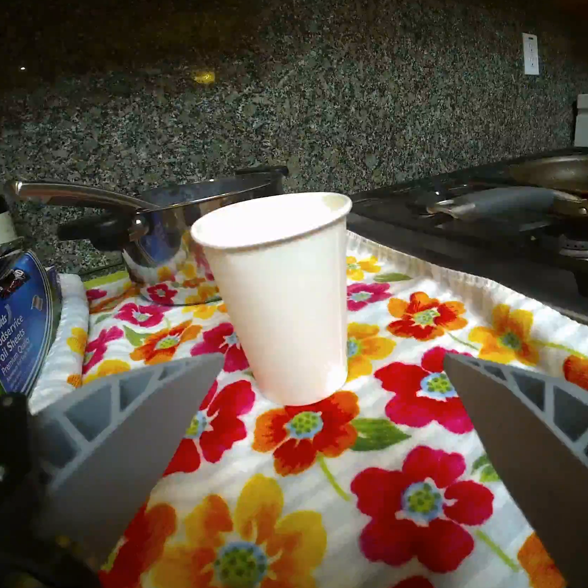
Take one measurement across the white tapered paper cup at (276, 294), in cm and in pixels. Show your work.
True span: about 12.7 cm
Endpoints: (270, 196), (284, 406)
Apparent span = sqrt((284 - 270)^2 + (406 - 196)^2) = 210 px
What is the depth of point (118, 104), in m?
0.47
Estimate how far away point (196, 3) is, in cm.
47.7
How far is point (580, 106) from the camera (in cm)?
98.1
